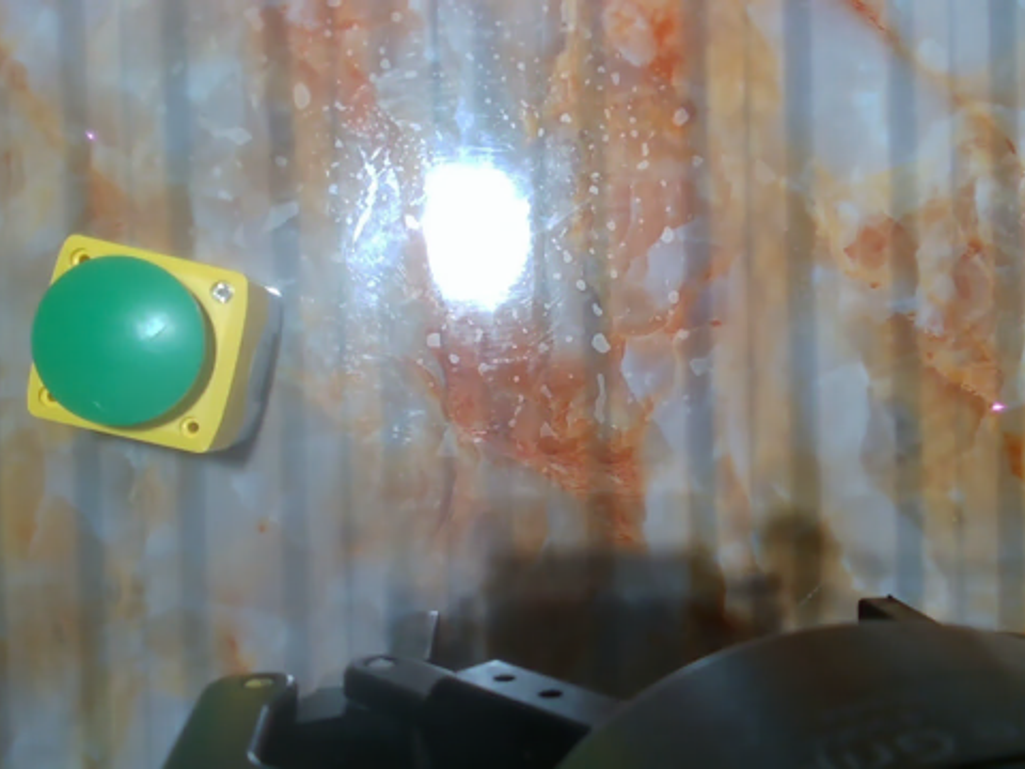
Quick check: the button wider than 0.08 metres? no
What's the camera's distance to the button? about 0.340 metres
